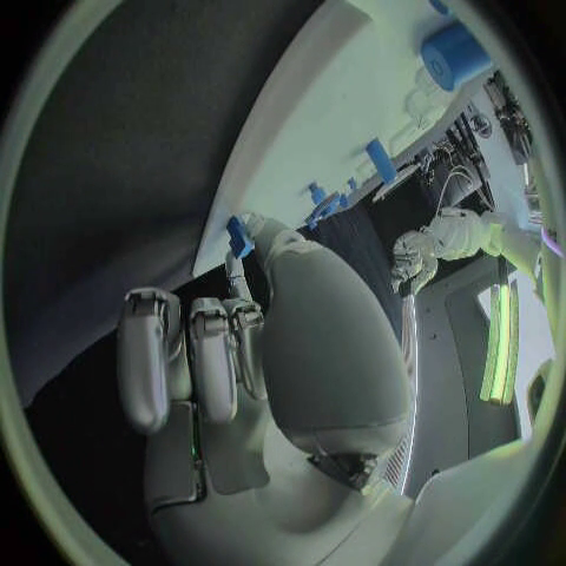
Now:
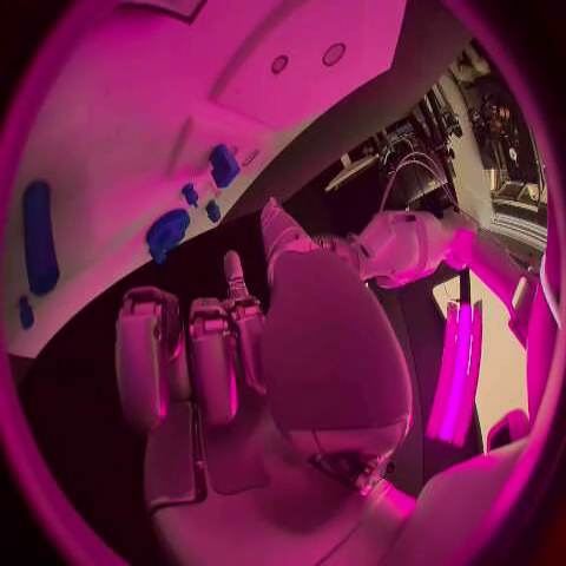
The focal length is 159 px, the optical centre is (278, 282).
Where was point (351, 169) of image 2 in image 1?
[397, 179]
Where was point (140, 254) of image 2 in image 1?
[300, 220]
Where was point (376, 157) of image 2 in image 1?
[418, 166]
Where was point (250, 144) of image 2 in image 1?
hidden
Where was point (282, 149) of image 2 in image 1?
hidden
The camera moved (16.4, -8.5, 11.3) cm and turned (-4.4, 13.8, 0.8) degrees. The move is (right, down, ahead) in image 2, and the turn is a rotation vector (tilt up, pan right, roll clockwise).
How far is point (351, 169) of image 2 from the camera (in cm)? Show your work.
Same point in image 1: (397, 179)
Lens distortion: too large to triangulate
Estimated depth: about 117.8 cm
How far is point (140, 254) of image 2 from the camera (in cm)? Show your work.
Same point in image 1: (300, 220)
Lens distortion: too large to triangulate
Estimated depth: about 17.3 cm
